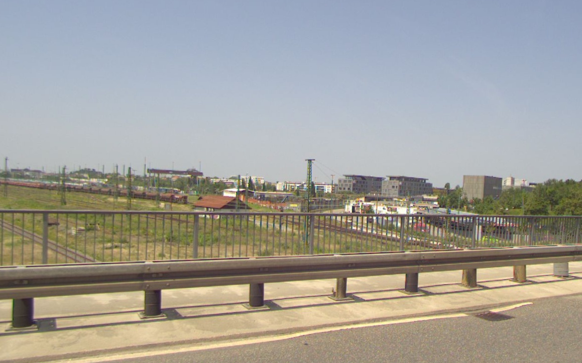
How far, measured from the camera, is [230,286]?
7.26 m

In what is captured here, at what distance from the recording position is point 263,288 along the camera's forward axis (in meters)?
7.31

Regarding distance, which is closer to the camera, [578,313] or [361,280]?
[578,313]

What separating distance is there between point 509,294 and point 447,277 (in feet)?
3.97

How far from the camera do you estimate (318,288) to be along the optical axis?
7428mm

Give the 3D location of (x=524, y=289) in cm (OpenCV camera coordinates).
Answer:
(395, 176, 801)

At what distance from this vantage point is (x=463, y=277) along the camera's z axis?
8.17 meters

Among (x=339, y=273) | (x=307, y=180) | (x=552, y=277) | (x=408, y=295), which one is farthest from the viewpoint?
(x=307, y=180)

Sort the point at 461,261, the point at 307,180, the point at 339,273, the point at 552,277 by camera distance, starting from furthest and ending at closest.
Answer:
the point at 307,180 → the point at 552,277 → the point at 461,261 → the point at 339,273

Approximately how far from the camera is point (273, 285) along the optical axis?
7445 mm

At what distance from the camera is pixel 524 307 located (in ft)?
22.7

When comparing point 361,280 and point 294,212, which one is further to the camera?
point 294,212

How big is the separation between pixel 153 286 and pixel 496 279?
6090 millimetres

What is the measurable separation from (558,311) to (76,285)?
6.43m

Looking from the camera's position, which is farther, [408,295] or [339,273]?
[408,295]

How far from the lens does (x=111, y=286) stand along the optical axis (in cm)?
541

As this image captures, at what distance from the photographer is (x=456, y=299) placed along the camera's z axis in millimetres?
7197

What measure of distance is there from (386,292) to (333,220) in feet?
10.1

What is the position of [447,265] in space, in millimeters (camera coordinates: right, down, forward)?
(2492, 1285, 7630)

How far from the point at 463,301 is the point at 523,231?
7211mm

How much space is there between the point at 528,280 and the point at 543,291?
0.68 metres

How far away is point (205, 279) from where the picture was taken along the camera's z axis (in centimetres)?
580

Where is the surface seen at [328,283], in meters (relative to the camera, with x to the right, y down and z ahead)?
(0.60, 1.56, 7.75)
